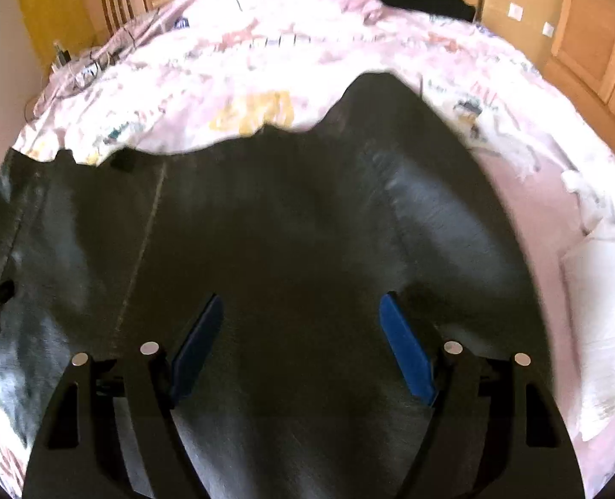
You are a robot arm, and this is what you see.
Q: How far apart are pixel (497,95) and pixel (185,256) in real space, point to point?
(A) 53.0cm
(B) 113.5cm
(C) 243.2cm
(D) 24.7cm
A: (A)
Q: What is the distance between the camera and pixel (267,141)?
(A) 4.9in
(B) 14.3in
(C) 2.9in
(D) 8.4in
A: (D)
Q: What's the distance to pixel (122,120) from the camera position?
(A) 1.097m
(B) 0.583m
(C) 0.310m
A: (C)
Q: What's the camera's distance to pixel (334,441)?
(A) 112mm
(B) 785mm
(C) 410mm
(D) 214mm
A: (A)
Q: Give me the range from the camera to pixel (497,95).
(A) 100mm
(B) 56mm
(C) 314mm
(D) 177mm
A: (C)
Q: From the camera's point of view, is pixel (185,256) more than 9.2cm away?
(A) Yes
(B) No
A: (A)
